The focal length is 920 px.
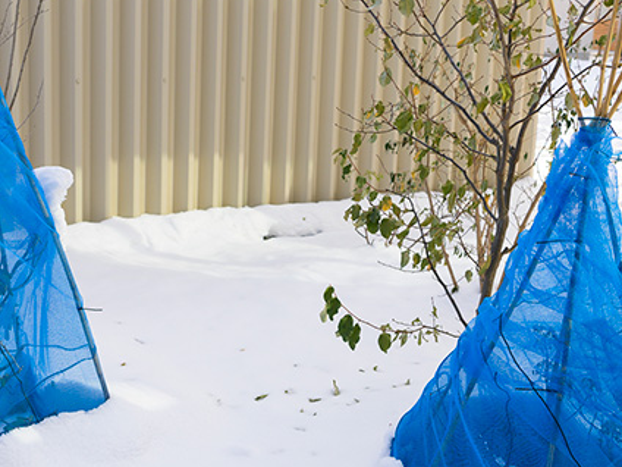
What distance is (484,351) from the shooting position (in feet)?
7.45

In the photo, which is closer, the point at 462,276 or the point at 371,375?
the point at 371,375

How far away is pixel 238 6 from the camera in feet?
17.4

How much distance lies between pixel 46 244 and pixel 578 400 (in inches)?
58.6

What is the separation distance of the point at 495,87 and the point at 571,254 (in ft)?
13.1

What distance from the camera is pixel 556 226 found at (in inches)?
86.5

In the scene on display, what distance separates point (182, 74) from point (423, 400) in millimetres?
3142

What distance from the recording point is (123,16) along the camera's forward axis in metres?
4.93

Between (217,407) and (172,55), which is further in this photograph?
(172,55)

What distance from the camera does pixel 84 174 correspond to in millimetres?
4896

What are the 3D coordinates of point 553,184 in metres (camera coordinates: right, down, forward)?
(0.57, -0.12, 2.21)

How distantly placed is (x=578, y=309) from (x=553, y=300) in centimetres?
6

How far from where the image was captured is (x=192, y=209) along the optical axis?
5.36 metres

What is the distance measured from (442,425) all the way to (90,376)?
1.07m

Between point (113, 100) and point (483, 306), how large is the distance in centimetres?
314

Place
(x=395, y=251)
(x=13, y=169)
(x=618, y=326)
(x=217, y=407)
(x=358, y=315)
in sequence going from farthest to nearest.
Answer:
(x=395, y=251) > (x=358, y=315) > (x=217, y=407) > (x=13, y=169) > (x=618, y=326)

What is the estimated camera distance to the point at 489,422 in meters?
2.28

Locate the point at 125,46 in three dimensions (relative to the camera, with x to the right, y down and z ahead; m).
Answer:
(-1.02, -1.03, 4.93)

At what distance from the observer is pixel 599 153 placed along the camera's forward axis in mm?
2166

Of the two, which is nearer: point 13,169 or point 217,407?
point 13,169

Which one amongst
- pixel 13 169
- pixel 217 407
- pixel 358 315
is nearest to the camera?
pixel 13 169

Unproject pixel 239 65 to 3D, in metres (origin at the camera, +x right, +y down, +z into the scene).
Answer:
(-0.42, -0.99, 5.36)

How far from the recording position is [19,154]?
262 cm
